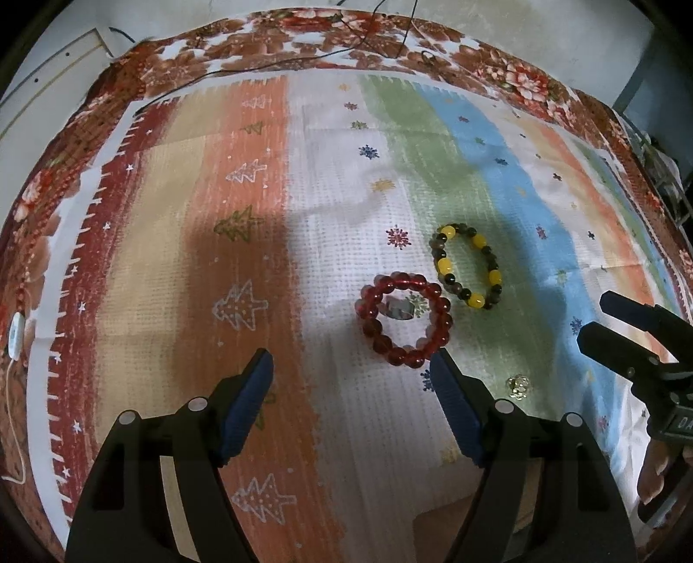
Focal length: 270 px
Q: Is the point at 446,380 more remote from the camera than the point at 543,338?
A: No.
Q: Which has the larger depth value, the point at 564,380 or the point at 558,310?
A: Comparing the point at 564,380 with the point at 558,310, the object at greater depth is the point at 558,310.
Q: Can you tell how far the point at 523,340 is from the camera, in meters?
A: From the lens, the point at 523,340 is about 0.196 m away.
